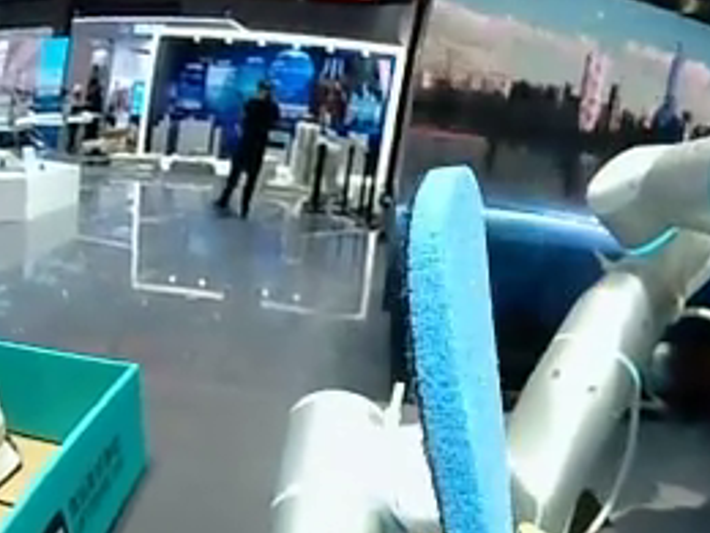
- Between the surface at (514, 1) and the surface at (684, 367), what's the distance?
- 2.37 metres
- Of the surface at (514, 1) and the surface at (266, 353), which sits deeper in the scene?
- the surface at (266, 353)
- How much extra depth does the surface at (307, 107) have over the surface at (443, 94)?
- 4.91 metres
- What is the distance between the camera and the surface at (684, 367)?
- 3.00 metres
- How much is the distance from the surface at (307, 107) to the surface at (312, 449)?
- 6.85 metres
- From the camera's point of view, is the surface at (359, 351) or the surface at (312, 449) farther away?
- the surface at (359, 351)
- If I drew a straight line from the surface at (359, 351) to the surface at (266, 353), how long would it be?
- 0.51 metres
